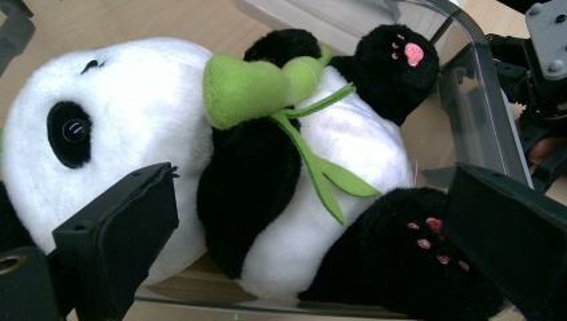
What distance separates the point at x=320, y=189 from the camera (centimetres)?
10.5 centimetres
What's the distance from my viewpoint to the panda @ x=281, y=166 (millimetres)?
109 millimetres
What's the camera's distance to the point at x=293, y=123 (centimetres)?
11.4 centimetres
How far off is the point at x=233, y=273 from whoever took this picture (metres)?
0.134 metres
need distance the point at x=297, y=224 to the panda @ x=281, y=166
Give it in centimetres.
2.7 centimetres
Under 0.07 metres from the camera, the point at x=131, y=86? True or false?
False
